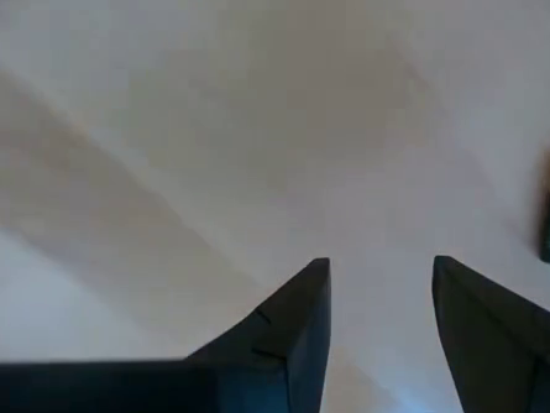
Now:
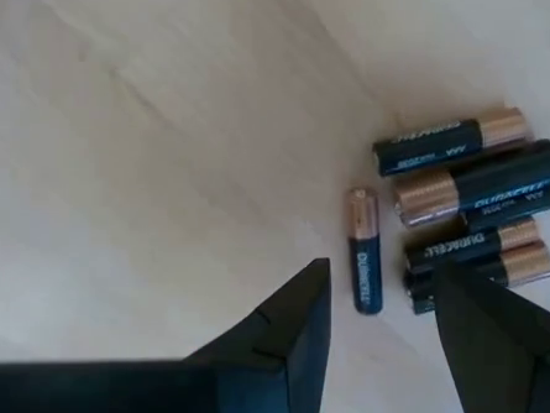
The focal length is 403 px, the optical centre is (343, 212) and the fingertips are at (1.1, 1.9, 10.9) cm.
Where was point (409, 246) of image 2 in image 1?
out of view
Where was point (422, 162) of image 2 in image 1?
out of view
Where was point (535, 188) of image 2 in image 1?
out of view
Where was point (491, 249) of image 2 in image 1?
out of view
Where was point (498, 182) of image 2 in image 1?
out of view
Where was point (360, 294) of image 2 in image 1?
[549, 246]
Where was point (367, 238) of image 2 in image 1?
out of view
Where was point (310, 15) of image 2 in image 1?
out of view
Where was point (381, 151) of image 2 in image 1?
out of view
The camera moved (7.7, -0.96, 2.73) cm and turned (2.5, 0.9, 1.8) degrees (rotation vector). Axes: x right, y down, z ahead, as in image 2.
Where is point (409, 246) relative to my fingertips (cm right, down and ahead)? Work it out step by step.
Same point in image 1: out of view, so can't triangulate
Depth ≈ 13.8 cm
Right of the camera = (x - centre x) * depth / focal length = (409 - 343) * 13.8 / 403 = 2.3 cm
Down from the camera = (y - centre y) * depth / focal length = (246 - 212) * 13.8 / 403 = 1.2 cm
From the fingertips = (right, down, depth) - fingertips = (2.3, 1.2, 13.8) - (1.1, 1.9, 10.9) = (1.2, -0.7, 2.9) cm
Would the fingertips close on that exact spot? no
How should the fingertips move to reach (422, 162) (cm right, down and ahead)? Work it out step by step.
Same point in image 1: out of view, so can't triangulate
Depth ≈ 11.8 cm
Right of the camera = (x - centre x) * depth / focal length = (422 - 343) * 11.8 / 403 = 2.3 cm
Down from the camera = (y - centre y) * depth / focal length = (162 - 212) * 11.8 / 403 = -1.5 cm
From the fingertips = (right, down, depth) - fingertips = (2.3, -1.5, 11.8) - (1.1, 1.9, 10.9) = (1.2, -3.4, 0.9) cm
Would the fingertips close on that exact spot? no
